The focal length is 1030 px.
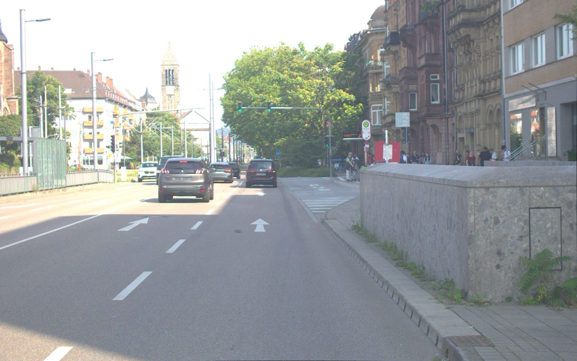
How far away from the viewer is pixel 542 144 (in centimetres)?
5044

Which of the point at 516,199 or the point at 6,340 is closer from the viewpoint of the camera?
the point at 6,340

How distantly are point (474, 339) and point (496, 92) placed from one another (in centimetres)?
5211

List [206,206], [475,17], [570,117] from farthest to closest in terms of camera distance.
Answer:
[475,17] > [570,117] > [206,206]

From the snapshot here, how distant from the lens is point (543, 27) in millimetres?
49198

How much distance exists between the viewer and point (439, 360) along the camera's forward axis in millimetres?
8029

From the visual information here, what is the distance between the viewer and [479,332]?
339 inches

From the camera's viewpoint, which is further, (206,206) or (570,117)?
(570,117)

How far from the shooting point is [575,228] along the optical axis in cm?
1009

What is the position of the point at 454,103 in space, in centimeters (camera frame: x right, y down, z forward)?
(1184, -512, 7253)

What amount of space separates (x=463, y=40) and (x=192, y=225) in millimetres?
43026

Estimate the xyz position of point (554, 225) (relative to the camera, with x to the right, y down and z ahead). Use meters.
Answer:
(2.62, 0.47, 10.05)

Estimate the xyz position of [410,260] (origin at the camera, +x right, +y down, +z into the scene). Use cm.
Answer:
(174, 117, 1446)

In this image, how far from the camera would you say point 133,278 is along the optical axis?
13649 mm

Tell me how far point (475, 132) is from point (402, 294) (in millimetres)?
54228

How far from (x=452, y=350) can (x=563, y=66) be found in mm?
40017

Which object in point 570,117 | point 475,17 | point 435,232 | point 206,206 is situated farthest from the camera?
point 475,17

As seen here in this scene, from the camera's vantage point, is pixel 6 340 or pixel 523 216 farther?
pixel 523 216

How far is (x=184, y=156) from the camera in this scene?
37077 mm

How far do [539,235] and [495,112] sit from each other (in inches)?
2011

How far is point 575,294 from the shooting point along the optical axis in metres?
9.87

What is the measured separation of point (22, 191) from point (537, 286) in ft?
128

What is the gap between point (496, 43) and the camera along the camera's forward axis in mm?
59610
